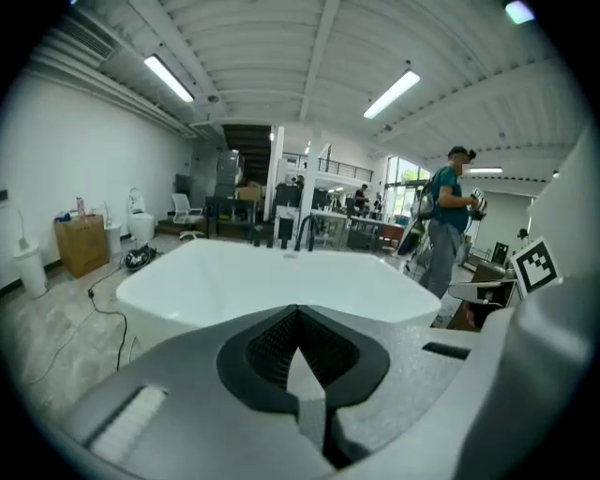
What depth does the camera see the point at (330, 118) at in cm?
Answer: 259 cm.
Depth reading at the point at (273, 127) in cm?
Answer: 305 cm.
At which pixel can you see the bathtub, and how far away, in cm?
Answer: (273, 282), 89 cm
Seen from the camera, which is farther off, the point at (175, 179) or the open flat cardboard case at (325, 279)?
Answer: I'd need a view that shows the open flat cardboard case, and this one doesn't.
